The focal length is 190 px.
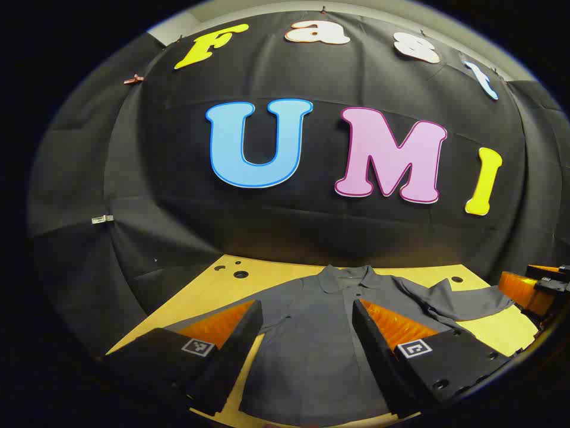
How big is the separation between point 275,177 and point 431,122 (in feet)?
1.77

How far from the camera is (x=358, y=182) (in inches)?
20.24

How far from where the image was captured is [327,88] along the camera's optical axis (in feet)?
1.44

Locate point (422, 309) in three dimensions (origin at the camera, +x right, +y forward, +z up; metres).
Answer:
(0.359, 0.348, -0.292)

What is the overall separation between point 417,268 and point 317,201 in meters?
0.51

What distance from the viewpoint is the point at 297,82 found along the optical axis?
44.7 cm

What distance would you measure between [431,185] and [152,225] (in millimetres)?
1031

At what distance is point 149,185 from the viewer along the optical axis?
64.0 cm

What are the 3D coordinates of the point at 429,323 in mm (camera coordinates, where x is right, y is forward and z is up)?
(332, 279, -296)

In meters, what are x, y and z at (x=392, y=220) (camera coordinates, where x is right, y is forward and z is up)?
(0.342, 0.540, -0.021)

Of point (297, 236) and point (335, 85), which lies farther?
point (297, 236)

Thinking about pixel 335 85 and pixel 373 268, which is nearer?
pixel 335 85

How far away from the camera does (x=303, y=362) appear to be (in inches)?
10.34

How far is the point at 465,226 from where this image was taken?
1.558 feet

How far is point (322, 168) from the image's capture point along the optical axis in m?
0.53

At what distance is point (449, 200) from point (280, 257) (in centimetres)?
66.6

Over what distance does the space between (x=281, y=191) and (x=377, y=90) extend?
1.564ft

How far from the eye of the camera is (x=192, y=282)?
1.825 ft

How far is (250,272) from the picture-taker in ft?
2.12

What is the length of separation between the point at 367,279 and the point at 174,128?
92.4 cm

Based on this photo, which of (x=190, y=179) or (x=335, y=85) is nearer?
(x=335, y=85)
